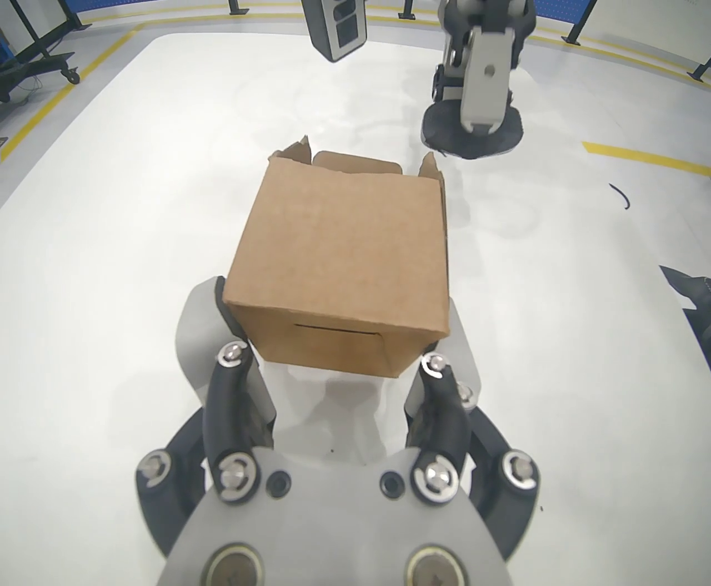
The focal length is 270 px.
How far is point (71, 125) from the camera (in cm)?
26.3
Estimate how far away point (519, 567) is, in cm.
11.5
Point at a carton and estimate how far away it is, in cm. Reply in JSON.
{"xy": [344, 249], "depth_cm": 9.9}
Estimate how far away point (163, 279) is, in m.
0.179
